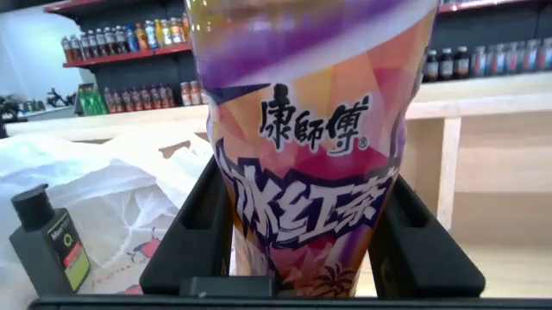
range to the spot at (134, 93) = 194 centimeters
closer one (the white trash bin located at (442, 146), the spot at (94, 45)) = not in view
